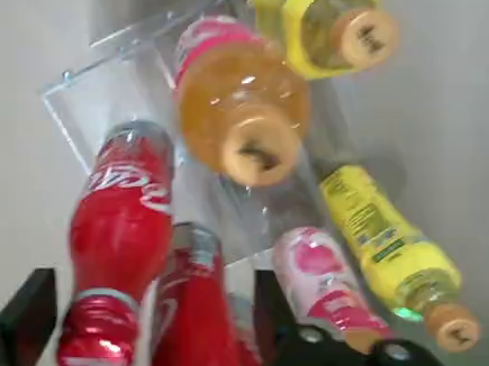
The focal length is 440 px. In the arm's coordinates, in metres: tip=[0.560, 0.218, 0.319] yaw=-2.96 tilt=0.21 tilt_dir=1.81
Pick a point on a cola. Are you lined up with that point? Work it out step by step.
Cola: pixel (120, 249)
Where the gripper would land: (164, 204)
Gap right in the picture ≈ -0.017 m
Gap up in the picture ≈ -0.004 m
Picture right, in the arm's axes = (cos(yaw), sin(yaw)) = (cos(-2.96), sin(-2.96)) = (-0.984, -0.181)
Picture up, in the arm's axes = (-sin(yaw), cos(yaw)) = (0.181, -0.984)
Move = gap right · picture right + gap up · picture up = -0.017 · (-0.984, -0.181) + (-0.004) · (0.181, -0.984) = (0.016, 0.007) m
Target = tip + move = (0.560, 0.218) + (0.016, 0.007) = (0.576, 0.225) m
Distance to move = √(0.016² + 0.007²) = 0.017 m
Lined up (within 0.02 m)? 0.017 < 0.02, so yes
